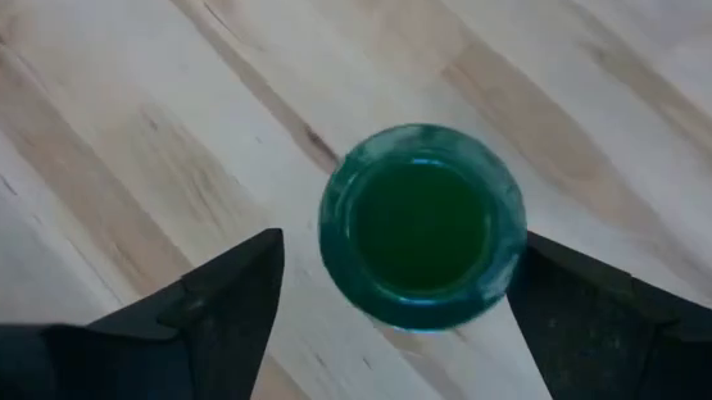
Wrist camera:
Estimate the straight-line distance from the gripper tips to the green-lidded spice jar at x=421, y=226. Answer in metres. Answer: About 0.030 m.
